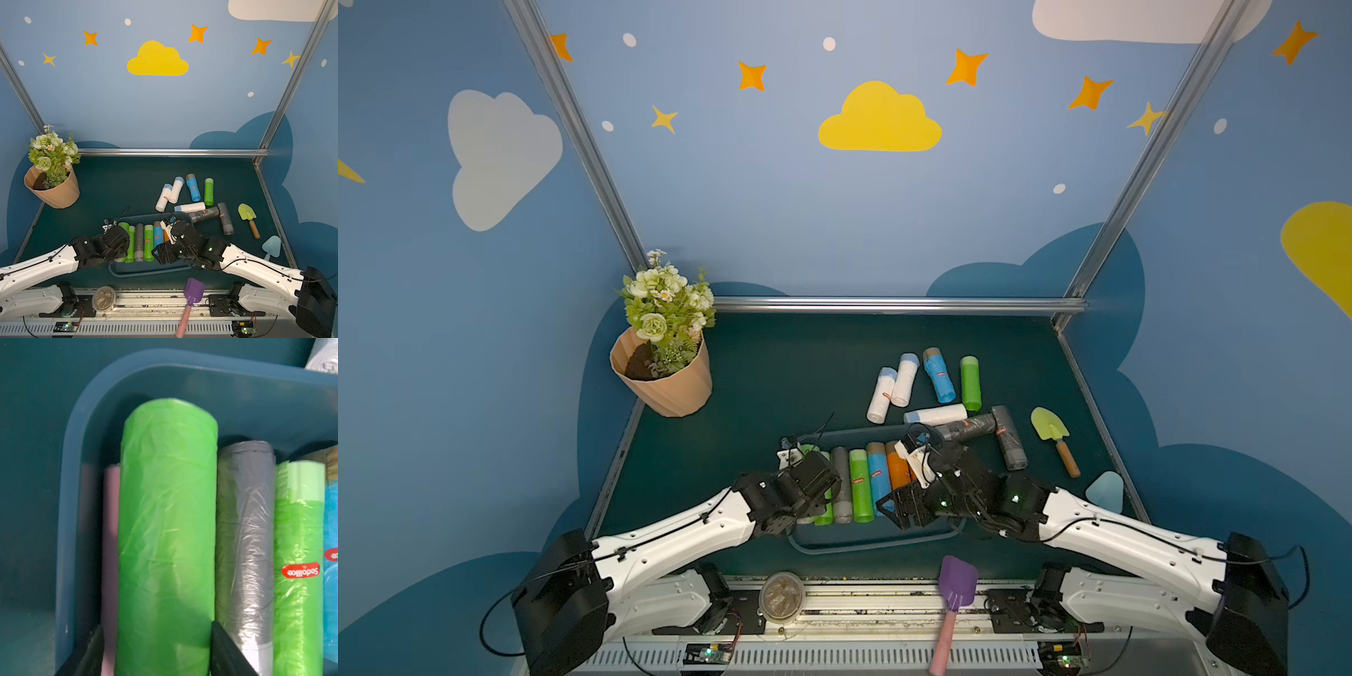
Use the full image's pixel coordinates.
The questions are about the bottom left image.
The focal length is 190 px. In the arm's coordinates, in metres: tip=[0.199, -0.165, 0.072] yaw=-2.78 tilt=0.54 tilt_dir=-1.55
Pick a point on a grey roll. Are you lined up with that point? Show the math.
Grey roll: pixel (245, 528)
Going straight down, the gripper lands at: (152, 627)
Gap right in the image ≈ 0.065 m
Gap up in the image ≈ 0.046 m
Image right, in the arm's axes = (cos(yaw), sin(yaw)) = (cos(-2.78), sin(-2.78)) = (-0.935, -0.354)
Image up, in the arm's axes = (-sin(yaw), cos(yaw)) = (0.354, -0.935)
Move = gap right * image right + gap up * image up = 0.065 * (-0.935, -0.354) + 0.046 * (0.354, -0.935) = (-0.044, -0.066) m
Goal = tip + move = (0.199, -0.165) + (-0.044, -0.066) = (0.155, -0.231) m
Length of the move = sqrt((-0.044)^2 + (-0.066)^2) = 0.079 m
Lined up (within 0.02 m)? 0.079 >= 0.02, so no
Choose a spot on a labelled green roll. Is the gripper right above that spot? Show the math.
Labelled green roll: pixel (298, 542)
Going straight down, the gripper lands at: (152, 627)
Gap right in the image ≈ 0.105 m
Gap up in the image ≈ 0.036 m
Image right, in the arm's axes = (cos(yaw), sin(yaw)) = (cos(-2.78), sin(-2.78)) = (-0.935, -0.354)
Image up, in the arm's axes = (-sin(yaw), cos(yaw)) = (0.354, -0.935)
Move = gap right * image right + gap up * image up = 0.105 * (-0.935, -0.354) + 0.036 * (0.354, -0.935) = (-0.085, -0.071) m
Goal = tip + move = (0.199, -0.165) + (-0.085, -0.071) = (0.114, -0.236) m
Length of the move = sqrt((-0.085)^2 + (-0.071)^2) = 0.111 m
Lined up (within 0.02 m)? 0.111 >= 0.02, so no
